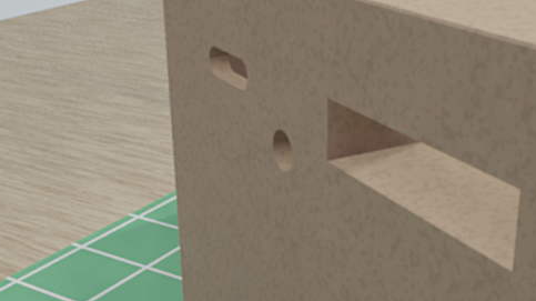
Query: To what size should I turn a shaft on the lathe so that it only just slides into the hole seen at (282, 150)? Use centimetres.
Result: 1.0
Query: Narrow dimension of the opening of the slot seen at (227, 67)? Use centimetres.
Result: 0.7
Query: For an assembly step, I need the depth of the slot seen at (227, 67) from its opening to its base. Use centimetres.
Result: 0.5
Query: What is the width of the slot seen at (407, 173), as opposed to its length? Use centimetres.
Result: 1.3
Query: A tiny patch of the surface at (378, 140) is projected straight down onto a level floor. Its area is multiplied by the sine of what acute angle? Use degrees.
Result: 0
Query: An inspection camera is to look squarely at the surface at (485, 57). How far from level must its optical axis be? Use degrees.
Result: 0
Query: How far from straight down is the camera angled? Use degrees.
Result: 70
